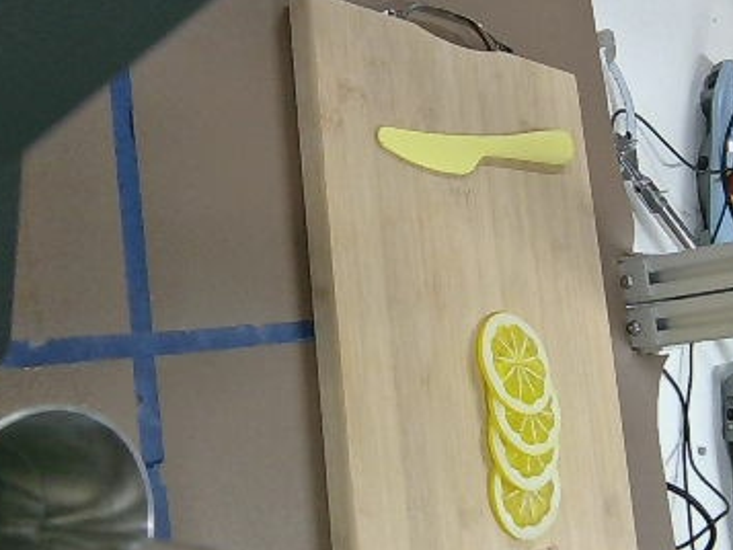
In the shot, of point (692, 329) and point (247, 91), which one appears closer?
point (247, 91)

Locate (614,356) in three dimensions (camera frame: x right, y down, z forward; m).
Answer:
(0.167, 0.055, 0.631)

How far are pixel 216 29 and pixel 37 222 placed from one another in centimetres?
13.5

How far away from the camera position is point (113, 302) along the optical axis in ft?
1.30

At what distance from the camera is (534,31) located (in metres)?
0.64

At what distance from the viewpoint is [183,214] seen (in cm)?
42.6

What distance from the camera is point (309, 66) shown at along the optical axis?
1.554ft

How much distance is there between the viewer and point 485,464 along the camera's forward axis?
0.51 m

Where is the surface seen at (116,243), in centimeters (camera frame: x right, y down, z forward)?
(-10.3, -1.3, 40.1)

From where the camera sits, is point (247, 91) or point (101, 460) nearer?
point (101, 460)

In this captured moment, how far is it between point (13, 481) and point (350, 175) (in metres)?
0.30

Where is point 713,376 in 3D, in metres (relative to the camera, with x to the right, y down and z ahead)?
(0.354, 0.104, 0.950)

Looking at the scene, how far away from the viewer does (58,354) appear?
1.232 ft

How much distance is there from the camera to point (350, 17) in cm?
49.4

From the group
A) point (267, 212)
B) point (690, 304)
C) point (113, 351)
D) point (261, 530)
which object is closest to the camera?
point (113, 351)

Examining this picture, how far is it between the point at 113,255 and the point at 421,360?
0.551 feet

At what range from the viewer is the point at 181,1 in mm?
98

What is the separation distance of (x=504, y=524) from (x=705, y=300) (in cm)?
21.5

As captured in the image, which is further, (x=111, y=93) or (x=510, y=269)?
(x=510, y=269)

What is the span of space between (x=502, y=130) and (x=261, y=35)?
166mm

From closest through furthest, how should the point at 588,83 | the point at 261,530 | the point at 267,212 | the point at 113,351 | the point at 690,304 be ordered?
the point at 113,351
the point at 261,530
the point at 267,212
the point at 690,304
the point at 588,83

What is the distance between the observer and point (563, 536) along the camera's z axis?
1.784 ft

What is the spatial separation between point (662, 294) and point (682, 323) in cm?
2.4
